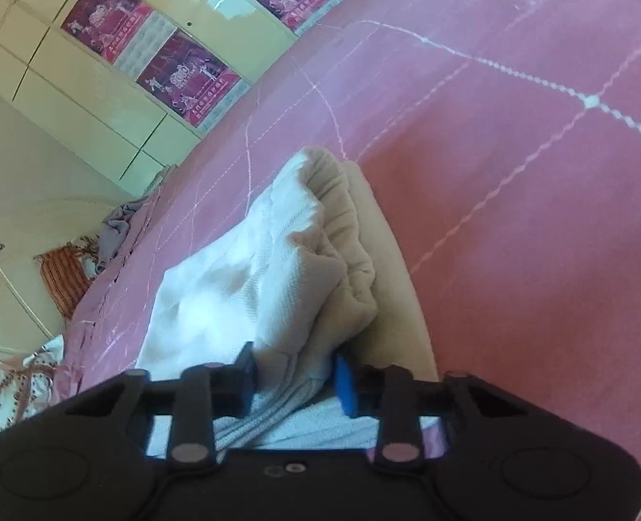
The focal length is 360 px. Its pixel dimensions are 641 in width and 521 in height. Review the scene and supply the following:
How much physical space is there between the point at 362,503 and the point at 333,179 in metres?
0.16

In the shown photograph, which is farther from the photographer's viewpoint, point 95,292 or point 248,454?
point 95,292

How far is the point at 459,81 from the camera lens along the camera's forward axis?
9.41 inches

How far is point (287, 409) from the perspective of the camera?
128 millimetres

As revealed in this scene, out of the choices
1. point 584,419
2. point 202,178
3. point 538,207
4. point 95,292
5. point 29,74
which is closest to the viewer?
point 584,419

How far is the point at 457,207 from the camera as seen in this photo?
170 millimetres

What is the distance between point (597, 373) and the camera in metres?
0.08

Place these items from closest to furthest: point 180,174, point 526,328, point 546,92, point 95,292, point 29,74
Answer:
point 526,328 → point 546,92 → point 95,292 → point 180,174 → point 29,74

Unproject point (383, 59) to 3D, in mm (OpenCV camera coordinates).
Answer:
(81, -249, 389)

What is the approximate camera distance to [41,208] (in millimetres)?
1318

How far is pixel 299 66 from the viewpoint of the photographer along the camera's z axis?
0.72 meters

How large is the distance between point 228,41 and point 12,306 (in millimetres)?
1590

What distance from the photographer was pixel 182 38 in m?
1.50

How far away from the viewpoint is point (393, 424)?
6.8 centimetres

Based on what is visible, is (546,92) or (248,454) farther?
(546,92)

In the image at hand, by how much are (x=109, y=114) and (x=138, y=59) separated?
14.59 inches

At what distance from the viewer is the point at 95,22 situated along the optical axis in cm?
131.8

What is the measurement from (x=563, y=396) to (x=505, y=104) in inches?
6.72

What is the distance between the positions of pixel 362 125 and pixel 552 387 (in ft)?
0.94

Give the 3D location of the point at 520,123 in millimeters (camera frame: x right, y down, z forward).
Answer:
(111, -76, 165)

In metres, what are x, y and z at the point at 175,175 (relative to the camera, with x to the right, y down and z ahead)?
(-0.577, -0.343, 1.323)

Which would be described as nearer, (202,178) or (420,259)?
(420,259)

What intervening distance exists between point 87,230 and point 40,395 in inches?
39.46
